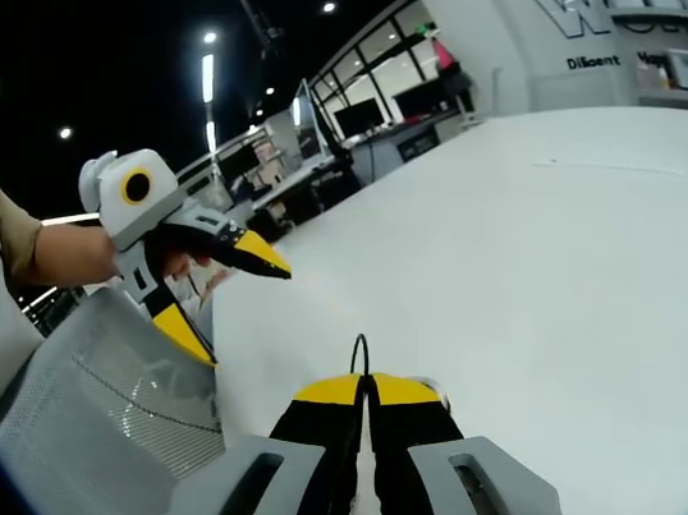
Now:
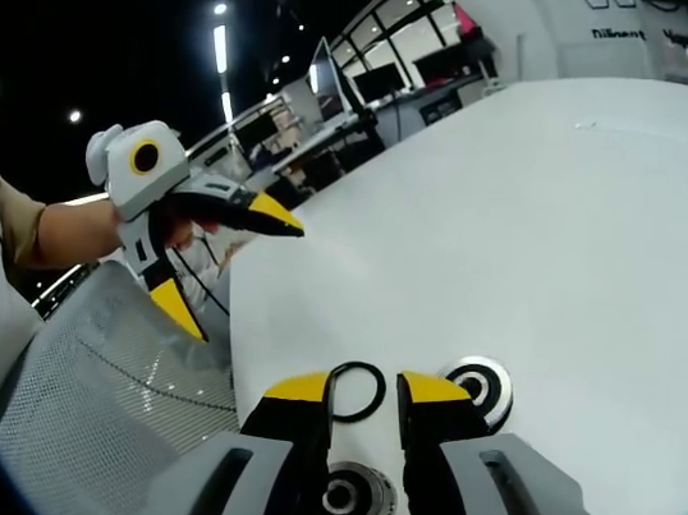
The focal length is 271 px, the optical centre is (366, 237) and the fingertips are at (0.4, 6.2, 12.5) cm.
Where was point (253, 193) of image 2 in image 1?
[241, 230]
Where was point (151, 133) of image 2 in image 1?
[143, 162]
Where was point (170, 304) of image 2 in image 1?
[175, 329]
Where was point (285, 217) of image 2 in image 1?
[271, 258]
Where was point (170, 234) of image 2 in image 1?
[165, 264]
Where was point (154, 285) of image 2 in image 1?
[156, 311]
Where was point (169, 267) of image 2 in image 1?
[169, 295]
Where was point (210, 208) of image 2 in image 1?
[202, 248]
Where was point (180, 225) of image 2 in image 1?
[173, 256]
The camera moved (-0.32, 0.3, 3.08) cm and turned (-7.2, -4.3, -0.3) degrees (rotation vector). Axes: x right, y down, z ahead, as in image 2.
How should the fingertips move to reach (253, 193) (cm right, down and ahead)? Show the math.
Same point in image 1: (241, 230)
Lens distortion: too large to triangulate
Depth by eye ≈ 20.5 cm
Right of the camera ≈ -9.2 cm
Down from the camera ≈ -3.6 cm
From the fingertips = (right, down, depth) − fingertips = (-9.2, -3.6, 20.5) − (0.4, 6.2, 12.5) = (-9.6, -9.8, 8.0) cm
Between the fingers? no
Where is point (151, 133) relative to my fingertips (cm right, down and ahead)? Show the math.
Same point in image 1: (143, 162)
Lens distortion: too large to triangulate
Depth by eye ≈ 15.5 cm
Right of the camera ≈ -17.4 cm
Down from the camera ≈ -8.5 cm
From the fingertips = (right, down, depth) − fingertips = (-17.4, -8.5, 15.5) − (0.4, 6.2, 12.5) = (-17.8, -14.7, 3.0) cm
Between the fingers? no
